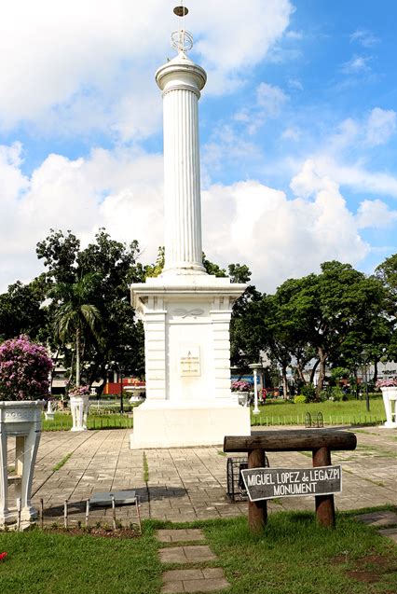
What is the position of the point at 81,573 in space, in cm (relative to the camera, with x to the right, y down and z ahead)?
(-108, 254, 517)

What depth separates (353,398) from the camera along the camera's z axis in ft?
138

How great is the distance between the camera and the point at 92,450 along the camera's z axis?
15057mm

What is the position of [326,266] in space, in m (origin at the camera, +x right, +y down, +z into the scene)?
(10.82, -2.60, 47.32)

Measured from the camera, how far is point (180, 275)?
16.2m

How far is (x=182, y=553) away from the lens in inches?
230

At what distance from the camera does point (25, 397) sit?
782cm

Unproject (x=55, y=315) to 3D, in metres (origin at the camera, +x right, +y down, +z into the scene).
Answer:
(-9.97, 1.30, 38.82)

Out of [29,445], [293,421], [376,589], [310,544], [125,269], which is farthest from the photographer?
[125,269]

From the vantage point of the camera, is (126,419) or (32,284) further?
(32,284)

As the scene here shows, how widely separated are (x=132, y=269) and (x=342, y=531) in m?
35.9

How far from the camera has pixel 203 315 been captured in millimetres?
15955

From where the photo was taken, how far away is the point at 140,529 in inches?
264

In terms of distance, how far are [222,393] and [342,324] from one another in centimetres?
3221

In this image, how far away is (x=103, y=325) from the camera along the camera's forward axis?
38.0 m

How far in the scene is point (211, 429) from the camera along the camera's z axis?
15149 mm

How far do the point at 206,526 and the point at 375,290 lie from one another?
40288 mm

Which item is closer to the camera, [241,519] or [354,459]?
[241,519]

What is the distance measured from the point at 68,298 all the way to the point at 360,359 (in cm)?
2219

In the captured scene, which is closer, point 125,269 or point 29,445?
point 29,445

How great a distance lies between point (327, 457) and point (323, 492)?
457 millimetres

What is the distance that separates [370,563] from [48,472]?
7742mm

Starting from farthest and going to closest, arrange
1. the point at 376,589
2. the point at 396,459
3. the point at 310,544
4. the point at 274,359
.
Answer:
the point at 274,359 > the point at 396,459 > the point at 310,544 > the point at 376,589
